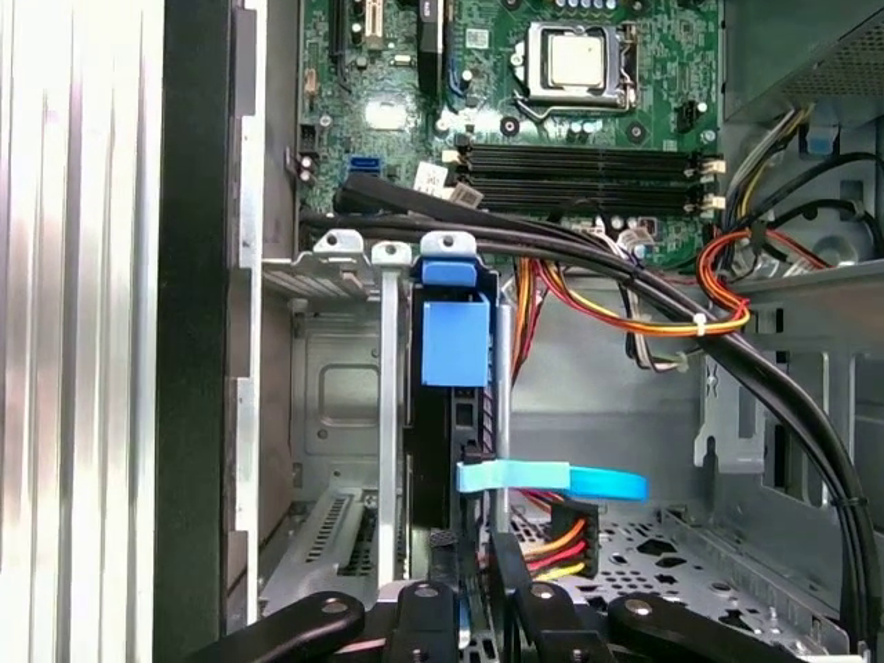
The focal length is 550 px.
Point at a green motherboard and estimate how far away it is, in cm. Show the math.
Location: (366, 107)
Edge pixels: (300, 105), (717, 105)
Span in pixels = 717 - 300 = 417 px
Physical span ≈ 24.7 cm
Depth = focal length · physical span / span in pixels = 550 · 24.7 / 417 = 32.6 cm
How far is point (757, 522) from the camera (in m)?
0.28
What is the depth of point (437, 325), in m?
0.17
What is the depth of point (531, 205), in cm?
30.9
